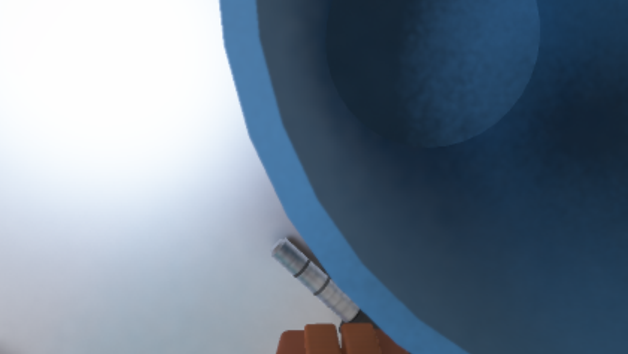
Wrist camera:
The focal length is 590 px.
The cup at pixel (527, 154) — depth? (Unit: cm) A rough figure will do. Leave out the unit.
13
Point (217, 97) — depth? (Unit: cm) A rough figure will do. Leave out the unit.
16
Point (445, 67) — depth? (Unit: cm) A rough figure will do. Leave out the unit.
16
Point (88, 120) — depth? (Unit: cm) A rough figure will do. Leave out the unit.
16
Point (199, 172) — depth? (Unit: cm) A rough figure will do. Leave out the unit.
16
Point (93, 280) — depth? (Unit: cm) A rough figure will do. Leave out the unit.
16
How far back from the lens is point (373, 6)? (Unit: cm) A rough figure will do. Leave out the unit.
15
